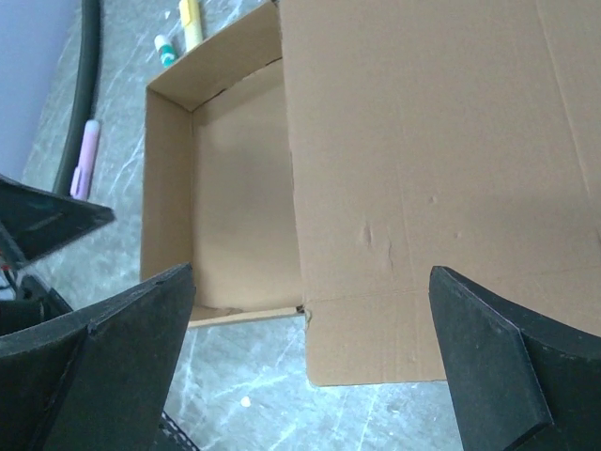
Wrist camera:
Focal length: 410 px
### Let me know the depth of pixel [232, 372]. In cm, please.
It's about 39.2 centimetres away.

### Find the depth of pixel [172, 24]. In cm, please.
Estimated at 55.1 centimetres.

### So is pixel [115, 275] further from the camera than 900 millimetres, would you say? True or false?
false

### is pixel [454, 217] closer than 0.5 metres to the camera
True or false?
true

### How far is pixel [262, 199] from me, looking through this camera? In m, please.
Somewhere near 0.398 metres.

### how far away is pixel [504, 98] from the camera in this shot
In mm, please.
It's about 246 millimetres away.

